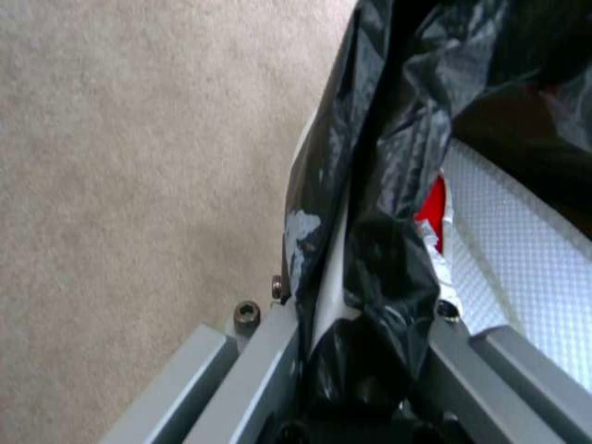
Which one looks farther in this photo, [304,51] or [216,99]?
[304,51]

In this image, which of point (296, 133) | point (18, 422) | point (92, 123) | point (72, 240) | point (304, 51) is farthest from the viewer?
point (304, 51)

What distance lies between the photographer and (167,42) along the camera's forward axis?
0.421m

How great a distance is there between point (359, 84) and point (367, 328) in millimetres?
51

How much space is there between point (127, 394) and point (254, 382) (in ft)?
0.986

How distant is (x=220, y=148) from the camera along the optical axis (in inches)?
17.05

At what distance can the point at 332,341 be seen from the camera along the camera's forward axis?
8.6cm

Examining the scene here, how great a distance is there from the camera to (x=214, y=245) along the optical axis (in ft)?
1.298

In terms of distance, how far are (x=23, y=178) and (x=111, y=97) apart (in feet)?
0.375

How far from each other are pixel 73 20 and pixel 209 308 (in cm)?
30.5

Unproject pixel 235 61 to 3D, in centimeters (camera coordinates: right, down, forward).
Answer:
(-9.6, -19.0, 48.3)

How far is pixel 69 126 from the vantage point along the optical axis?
32.9 cm

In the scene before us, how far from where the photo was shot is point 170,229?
0.368 metres

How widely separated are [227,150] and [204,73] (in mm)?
95

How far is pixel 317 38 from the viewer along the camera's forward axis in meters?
0.622

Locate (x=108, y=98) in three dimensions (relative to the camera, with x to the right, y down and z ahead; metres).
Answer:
(-0.225, -0.109, 0.359)

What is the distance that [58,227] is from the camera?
11.99 inches

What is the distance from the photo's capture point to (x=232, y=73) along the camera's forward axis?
47.5 cm

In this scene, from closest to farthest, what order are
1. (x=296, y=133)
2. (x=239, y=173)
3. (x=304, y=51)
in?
(x=239, y=173)
(x=296, y=133)
(x=304, y=51)

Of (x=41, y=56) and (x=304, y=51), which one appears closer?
(x=41, y=56)

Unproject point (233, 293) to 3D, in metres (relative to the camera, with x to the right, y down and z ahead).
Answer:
(-0.082, 0.073, 0.397)

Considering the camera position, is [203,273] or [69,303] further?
[203,273]

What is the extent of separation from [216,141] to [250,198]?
0.077 m
